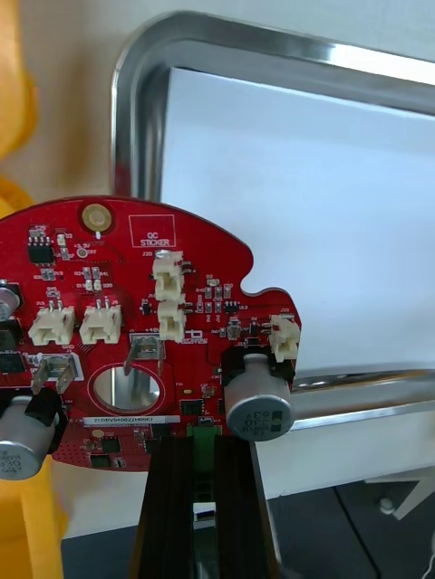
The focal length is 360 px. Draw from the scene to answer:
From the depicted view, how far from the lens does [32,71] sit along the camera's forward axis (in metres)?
0.181

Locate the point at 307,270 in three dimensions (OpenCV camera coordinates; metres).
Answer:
(0.072, -0.007, 0.261)

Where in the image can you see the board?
(136,298)

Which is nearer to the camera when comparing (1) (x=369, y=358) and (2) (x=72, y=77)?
(2) (x=72, y=77)

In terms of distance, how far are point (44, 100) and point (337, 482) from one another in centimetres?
42.1

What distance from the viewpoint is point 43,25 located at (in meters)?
0.175

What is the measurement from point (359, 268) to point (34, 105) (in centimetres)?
24.0

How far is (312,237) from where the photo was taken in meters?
0.252

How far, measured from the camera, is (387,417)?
1.156 ft

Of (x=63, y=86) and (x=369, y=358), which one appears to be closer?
(x=63, y=86)

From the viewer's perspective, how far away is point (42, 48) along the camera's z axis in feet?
0.584

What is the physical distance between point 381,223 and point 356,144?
0.209 feet

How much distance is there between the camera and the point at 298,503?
143.9cm

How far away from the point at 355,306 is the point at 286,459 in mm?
163

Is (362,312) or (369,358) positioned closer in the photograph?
(362,312)

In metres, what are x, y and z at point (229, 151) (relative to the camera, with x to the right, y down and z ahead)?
(0.013, -0.079, 0.217)

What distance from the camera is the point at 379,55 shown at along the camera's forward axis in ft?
0.623

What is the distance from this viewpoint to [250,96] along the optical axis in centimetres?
20.8
